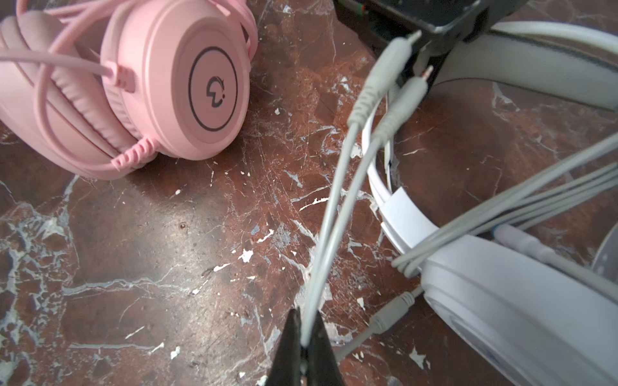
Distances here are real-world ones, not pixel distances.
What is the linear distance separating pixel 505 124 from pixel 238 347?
0.285m

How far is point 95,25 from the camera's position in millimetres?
114

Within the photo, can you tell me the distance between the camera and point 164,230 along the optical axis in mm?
186

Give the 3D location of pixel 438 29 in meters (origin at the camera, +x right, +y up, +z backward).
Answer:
(0.062, 0.070, -0.099)

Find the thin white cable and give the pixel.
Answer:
[342,217]

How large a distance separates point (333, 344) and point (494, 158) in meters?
0.197

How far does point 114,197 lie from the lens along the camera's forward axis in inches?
7.70

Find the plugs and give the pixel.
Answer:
[388,76]

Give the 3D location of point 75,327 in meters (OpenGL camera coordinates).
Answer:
(-0.176, -0.097, -0.169)

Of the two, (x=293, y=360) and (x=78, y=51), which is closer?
(x=293, y=360)

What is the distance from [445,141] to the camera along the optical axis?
7.66 inches

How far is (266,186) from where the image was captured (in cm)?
19.1

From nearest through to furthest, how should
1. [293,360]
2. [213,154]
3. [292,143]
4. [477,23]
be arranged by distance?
[293,360]
[477,23]
[213,154]
[292,143]

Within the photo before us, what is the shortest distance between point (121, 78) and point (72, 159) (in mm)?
46

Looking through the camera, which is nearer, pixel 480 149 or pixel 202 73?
pixel 202 73

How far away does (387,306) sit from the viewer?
161mm

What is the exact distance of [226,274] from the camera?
0.174 metres

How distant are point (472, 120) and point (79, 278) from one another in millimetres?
363

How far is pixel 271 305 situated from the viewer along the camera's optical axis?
0.167m
